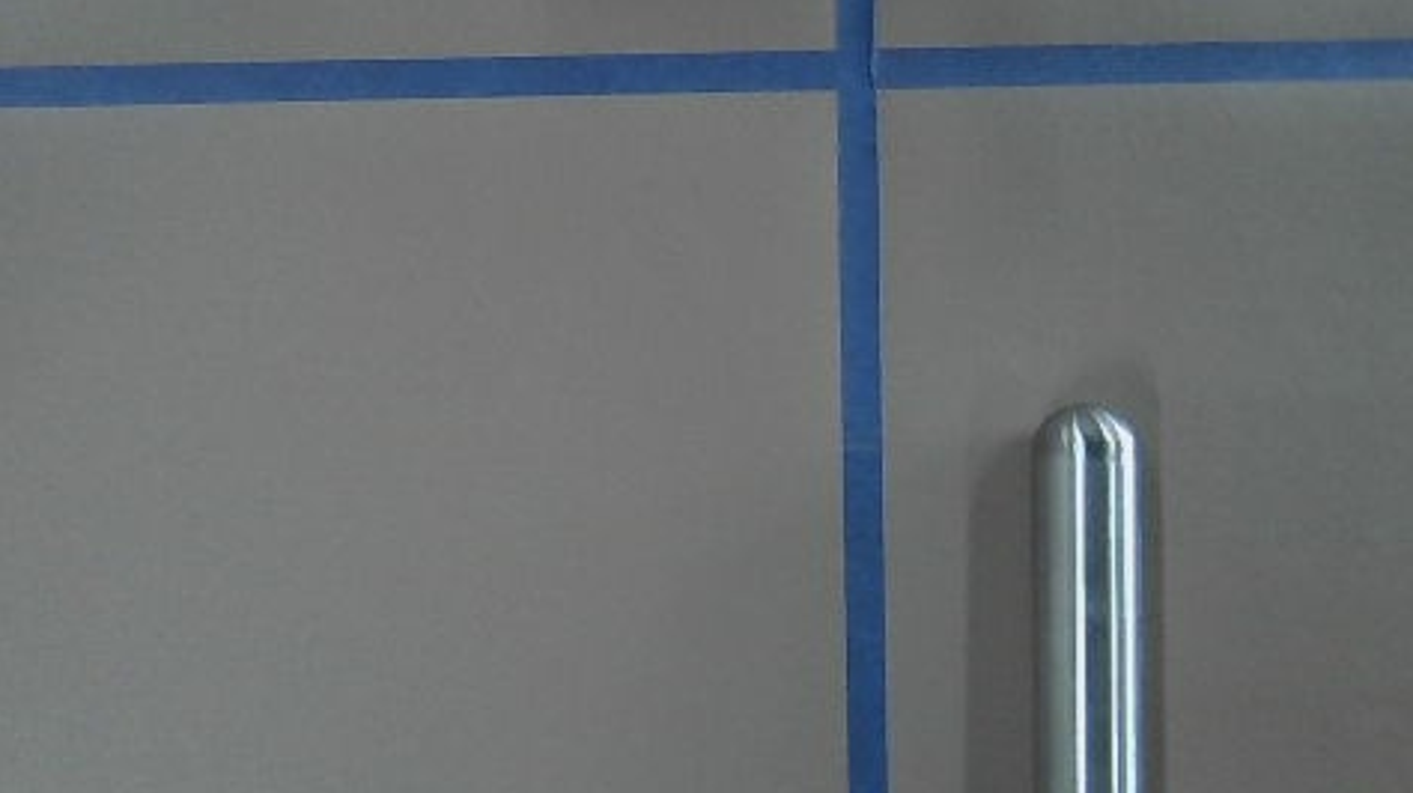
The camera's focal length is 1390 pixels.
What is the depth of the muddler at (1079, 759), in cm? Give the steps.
Actual size: about 2.7 cm
Edges: (1039, 760), (1146, 759)
Apparent size = sqrt((1146 - 1039)^2 + (760 - 759)^2) = 107 px
Depth = focal length * actual size / apparent size = 1390 * 2.7 / 107 = 35.1 cm
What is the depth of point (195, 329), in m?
0.342
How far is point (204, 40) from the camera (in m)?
0.340
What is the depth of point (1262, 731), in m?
0.344
